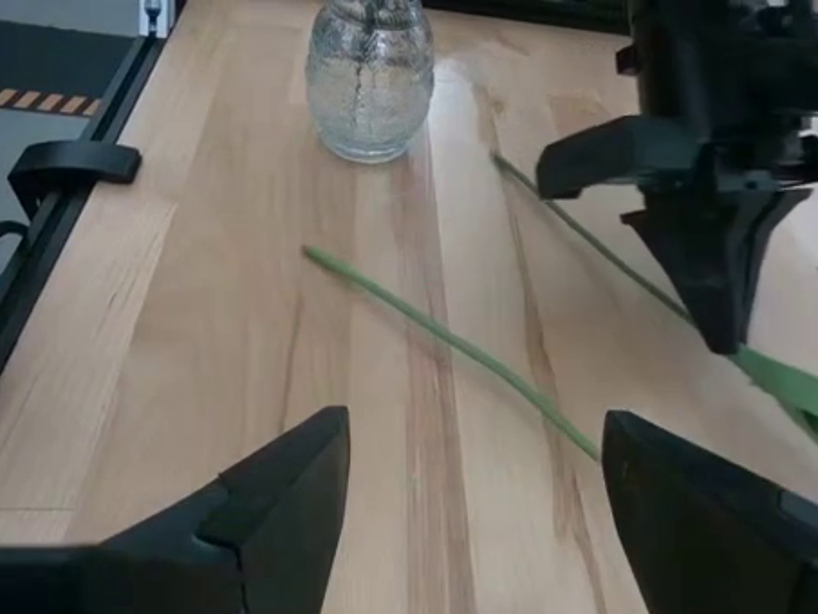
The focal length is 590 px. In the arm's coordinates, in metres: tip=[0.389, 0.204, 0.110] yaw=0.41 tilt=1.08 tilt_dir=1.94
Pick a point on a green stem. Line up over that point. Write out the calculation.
Green stem: pixel (324, 260)
Going straight down, the gripper lands at: (429, 611)
Error right in the picture ≈ -0.055 m
Error up in the picture ≈ 0.162 m
Picture right, in the arm's axes = (cos(yaw), sin(yaw)) = (cos(0.41), sin(0.41)) = (0.917, 0.399)
Picture up, in the arm's axes = (-sin(yaw), cos(yaw)) = (-0.399, 0.917)
Move = error right * picture right + error up * picture up = -0.055 * (0.917, 0.399) + 0.162 * (-0.399, 0.917) = (-0.115, 0.127) m
Goal = tip + move = (0.389, 0.204) + (-0.115, 0.127) = (0.274, 0.331) m
Length of the move = sqrt((-0.115)^2 + 0.127^2) = 0.171 m
Lined up before moving (within 0.02 m)? 0.171 >= 0.02, so no
